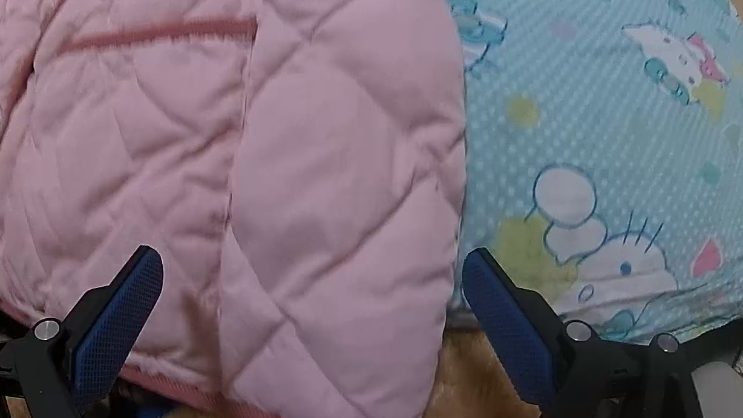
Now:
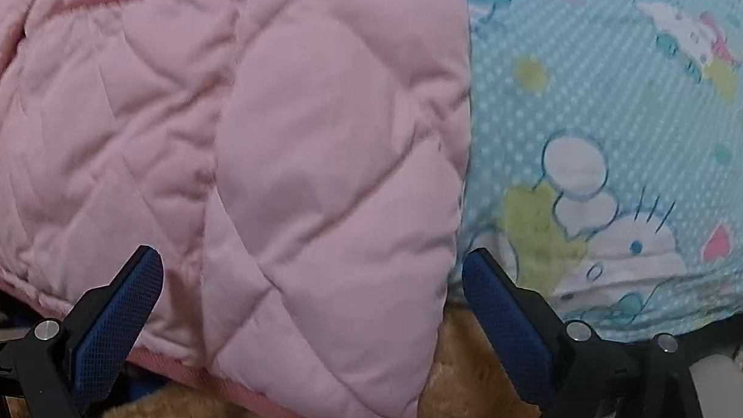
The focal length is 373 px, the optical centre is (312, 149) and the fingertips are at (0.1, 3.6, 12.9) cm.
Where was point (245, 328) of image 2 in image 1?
[261, 357]
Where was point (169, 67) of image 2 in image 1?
[181, 113]
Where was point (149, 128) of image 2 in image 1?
[165, 172]
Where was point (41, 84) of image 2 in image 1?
[54, 123]
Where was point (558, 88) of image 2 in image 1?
[549, 123]
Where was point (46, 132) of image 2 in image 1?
[61, 171]
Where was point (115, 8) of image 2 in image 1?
[126, 51]
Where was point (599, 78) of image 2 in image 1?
[588, 110]
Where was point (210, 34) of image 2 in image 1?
[220, 82]
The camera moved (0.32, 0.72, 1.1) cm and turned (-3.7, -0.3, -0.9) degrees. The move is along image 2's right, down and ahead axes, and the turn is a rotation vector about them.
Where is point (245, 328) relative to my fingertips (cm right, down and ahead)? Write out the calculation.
Match in image 1: (261, 357)
Lens distortion: too large to triangulate
Estimated depth ≈ 11.3 cm
Right of the camera ≈ -2.2 cm
Down from the camera ≈ 6.0 cm
Offset = (right, down, depth) − fingertips = (-2.2, 6.0, 11.3) − (0.1, 3.6, 12.9) = (-2.3, 2.4, -1.6) cm
Between the fingers? no
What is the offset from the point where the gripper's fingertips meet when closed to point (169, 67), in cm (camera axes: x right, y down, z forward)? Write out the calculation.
Match in image 1: (181, 113)
Lens distortion: too large to triangulate
Estimated depth ≈ 14.2 cm
Right of the camera ≈ -5.9 cm
Down from the camera ≈ -3.4 cm
Offset = (right, down, depth) − fingertips = (-5.9, -3.4, 14.2) − (0.1, 3.6, 12.9) = (-6.0, -7.0, 1.3) cm
Between the fingers? no
